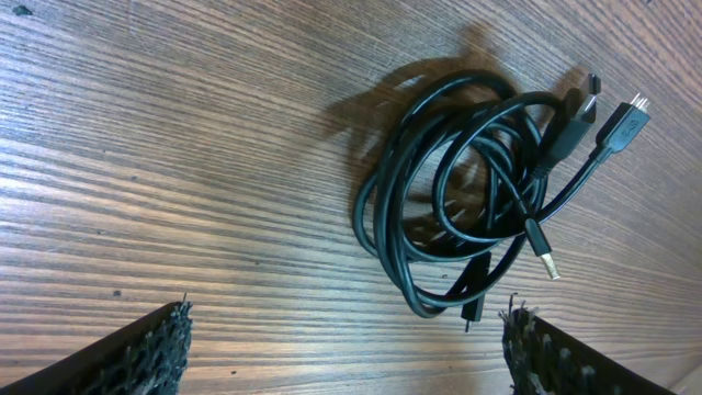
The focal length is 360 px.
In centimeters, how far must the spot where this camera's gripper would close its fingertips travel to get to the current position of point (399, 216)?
5.8

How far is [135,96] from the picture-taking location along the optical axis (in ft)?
0.392

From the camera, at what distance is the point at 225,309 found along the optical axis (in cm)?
18.6

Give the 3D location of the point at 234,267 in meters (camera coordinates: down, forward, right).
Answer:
(0.033, 0.172, -0.057)

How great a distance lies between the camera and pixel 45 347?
0.162 m

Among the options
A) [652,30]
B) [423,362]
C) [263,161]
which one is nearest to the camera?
[263,161]

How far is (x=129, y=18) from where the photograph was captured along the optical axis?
108mm

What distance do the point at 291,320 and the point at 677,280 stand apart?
41.7 centimetres

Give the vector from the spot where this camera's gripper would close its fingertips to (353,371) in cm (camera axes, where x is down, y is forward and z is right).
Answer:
(9.3, 16.6, 0.2)

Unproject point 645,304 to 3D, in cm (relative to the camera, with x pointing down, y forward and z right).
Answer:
(11.5, 38.4, 32.1)

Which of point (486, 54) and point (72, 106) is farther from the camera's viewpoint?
point (486, 54)

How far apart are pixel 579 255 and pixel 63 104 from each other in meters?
0.326

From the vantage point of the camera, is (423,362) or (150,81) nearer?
(150,81)

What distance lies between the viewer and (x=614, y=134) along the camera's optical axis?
169 millimetres

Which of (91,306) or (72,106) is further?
(91,306)

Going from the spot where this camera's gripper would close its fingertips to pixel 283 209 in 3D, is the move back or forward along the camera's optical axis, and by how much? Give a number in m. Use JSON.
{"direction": "forward", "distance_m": 0.069}

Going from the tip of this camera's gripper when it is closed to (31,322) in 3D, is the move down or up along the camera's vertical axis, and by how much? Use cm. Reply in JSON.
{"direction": "down", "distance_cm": 2.0}

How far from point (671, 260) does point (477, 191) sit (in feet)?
0.942

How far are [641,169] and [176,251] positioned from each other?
0.959 ft

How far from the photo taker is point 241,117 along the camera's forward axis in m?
0.135

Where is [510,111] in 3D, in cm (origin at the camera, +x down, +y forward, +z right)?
(-3.5, 14.4, 6.4)

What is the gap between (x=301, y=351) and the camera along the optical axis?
0.742 feet

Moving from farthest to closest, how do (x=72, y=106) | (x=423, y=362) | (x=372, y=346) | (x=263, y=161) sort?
(x=423, y=362) > (x=372, y=346) > (x=263, y=161) > (x=72, y=106)

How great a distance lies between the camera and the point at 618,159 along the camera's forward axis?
22.7 centimetres

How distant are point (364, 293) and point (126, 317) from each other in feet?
0.409

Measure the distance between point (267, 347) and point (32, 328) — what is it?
0.112 metres

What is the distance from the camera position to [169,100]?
12.4 cm
